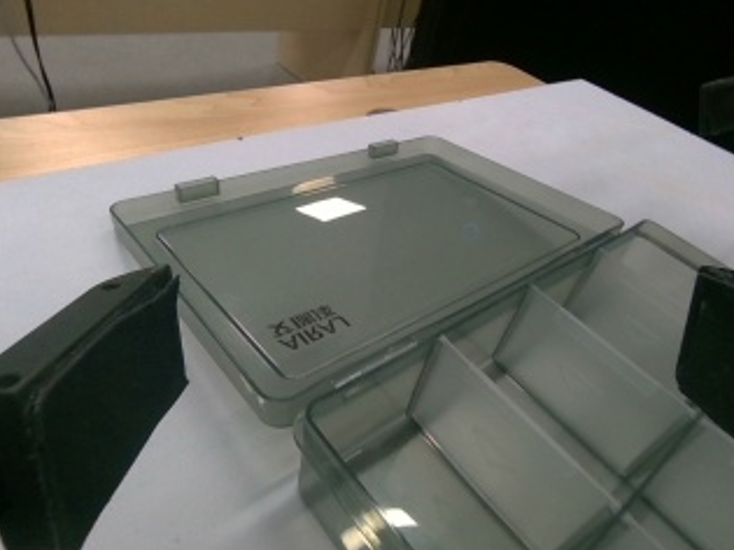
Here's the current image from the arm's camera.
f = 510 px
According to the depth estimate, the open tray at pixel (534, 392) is 0.191 m from the camera.
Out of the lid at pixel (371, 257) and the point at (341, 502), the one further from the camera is the lid at pixel (371, 257).
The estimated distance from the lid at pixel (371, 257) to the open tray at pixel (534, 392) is 0.095 m.
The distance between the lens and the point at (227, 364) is 0.157 m.
